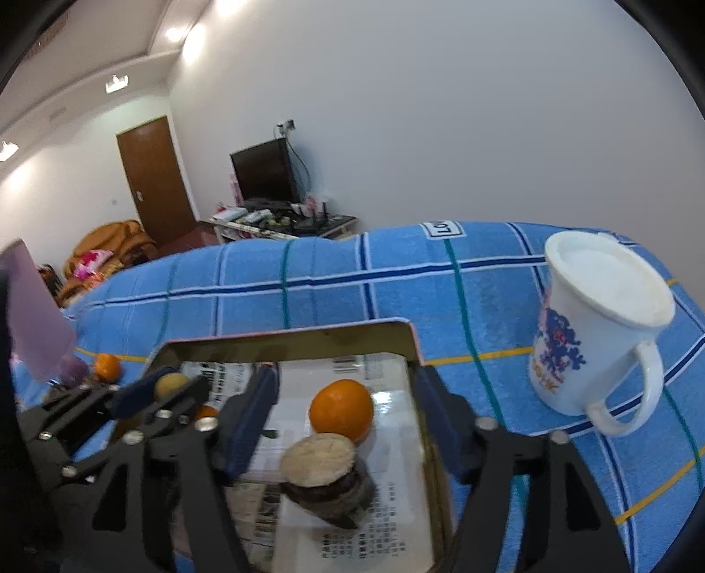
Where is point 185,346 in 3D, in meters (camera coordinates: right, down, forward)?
(-0.128, 0.036, 0.189)

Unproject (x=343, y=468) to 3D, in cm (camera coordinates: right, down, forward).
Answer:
(0.0, 7.2, 10.1)

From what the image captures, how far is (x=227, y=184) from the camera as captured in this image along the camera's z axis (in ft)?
8.29

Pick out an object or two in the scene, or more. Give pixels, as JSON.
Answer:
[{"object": "wall-mounted light", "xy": [117, 83]}]

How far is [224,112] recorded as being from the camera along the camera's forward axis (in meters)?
1.87

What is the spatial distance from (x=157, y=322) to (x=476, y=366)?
326mm

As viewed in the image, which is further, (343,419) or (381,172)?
(381,172)

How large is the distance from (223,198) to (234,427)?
3.29 metres

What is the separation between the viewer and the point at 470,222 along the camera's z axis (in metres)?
0.23

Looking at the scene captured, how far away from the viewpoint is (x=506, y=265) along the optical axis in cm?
20.4

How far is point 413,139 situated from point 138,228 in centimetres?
364.1

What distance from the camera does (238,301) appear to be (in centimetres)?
25.1

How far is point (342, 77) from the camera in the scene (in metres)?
1.02

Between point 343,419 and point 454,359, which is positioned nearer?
point 343,419

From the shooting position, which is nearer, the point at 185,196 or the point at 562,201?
the point at 562,201

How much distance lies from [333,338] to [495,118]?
1.04 m

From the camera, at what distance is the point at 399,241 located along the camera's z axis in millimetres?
233

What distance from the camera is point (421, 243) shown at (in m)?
0.23
